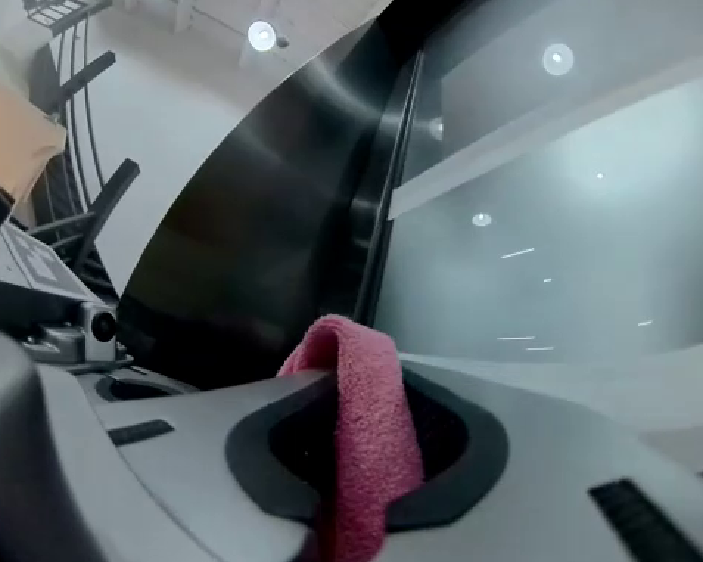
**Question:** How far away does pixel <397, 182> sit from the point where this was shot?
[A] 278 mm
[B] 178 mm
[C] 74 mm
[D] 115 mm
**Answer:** [A] 278 mm

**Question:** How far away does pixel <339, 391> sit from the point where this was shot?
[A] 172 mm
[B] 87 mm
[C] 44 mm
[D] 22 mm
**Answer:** [B] 87 mm

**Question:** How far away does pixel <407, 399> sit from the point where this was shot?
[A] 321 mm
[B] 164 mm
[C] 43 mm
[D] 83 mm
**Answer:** [D] 83 mm

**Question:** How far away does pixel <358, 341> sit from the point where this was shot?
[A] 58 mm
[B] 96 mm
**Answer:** [B] 96 mm

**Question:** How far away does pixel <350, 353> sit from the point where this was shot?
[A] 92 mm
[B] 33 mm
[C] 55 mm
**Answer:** [A] 92 mm

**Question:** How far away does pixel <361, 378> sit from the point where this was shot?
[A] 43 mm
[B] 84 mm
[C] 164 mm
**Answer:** [B] 84 mm

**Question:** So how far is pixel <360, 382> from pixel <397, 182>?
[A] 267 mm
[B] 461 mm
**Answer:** [A] 267 mm

